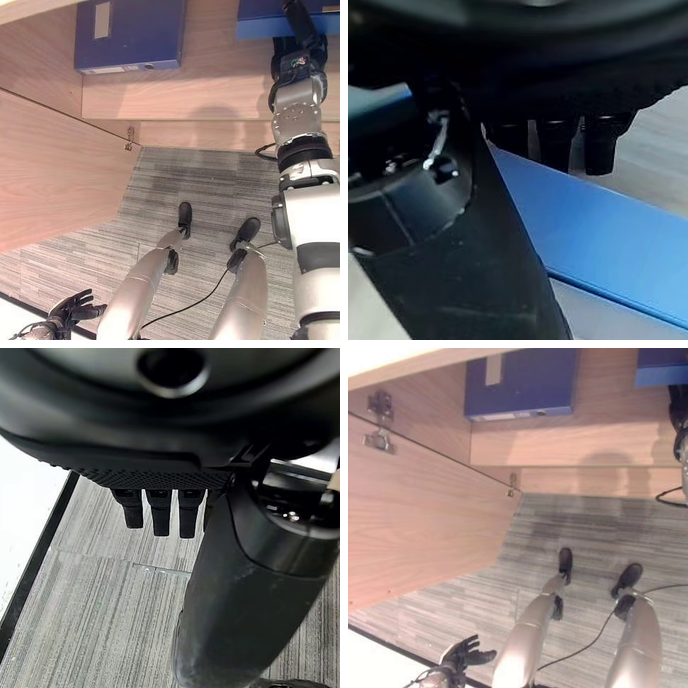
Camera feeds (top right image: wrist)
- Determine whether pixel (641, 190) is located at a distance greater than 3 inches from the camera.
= Yes
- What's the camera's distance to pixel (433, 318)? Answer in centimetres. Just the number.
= 6.0
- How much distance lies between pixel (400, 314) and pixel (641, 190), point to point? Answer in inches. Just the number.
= 4.9
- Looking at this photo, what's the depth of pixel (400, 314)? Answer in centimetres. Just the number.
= 6.0
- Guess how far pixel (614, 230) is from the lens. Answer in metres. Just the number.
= 0.095
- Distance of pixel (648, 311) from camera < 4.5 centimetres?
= No
